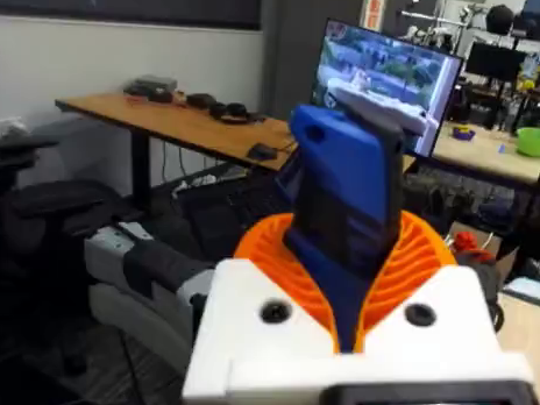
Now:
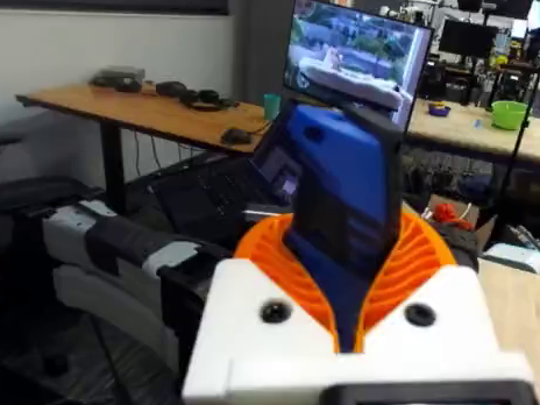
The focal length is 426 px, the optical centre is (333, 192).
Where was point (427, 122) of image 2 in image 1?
[451, 145]
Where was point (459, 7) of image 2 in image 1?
[487, 29]
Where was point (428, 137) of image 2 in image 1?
[452, 160]
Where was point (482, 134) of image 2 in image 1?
[506, 160]
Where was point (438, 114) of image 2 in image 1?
[462, 138]
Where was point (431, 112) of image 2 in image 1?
[455, 135]
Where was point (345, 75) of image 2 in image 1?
[372, 98]
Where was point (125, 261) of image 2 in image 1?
[160, 285]
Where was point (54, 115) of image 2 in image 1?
[88, 121]
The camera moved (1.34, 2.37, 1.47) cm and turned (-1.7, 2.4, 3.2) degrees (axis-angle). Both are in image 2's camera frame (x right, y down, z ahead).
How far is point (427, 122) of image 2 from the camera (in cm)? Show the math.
Match in image 1: (451, 145)
Lens distortion: small
With the camera's turn undone = (451, 145) rotated by (1.7, -2.4, -3.2) degrees = (429, 127)
Shift in y = 127 - 122 = 5 px, too small to triangulate
Depth by eye ≈ 220.7 cm
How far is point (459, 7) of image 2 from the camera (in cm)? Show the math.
Match in image 1: (487, 29)
Lens distortion: small
With the camera's turn undone = (487, 29) rotated by (1.7, -2.4, -3.2) degrees = (459, 9)
Shift in y = 9 - 7 = 2 px, too small to triangulate
Depth by eye ≈ 581.4 cm
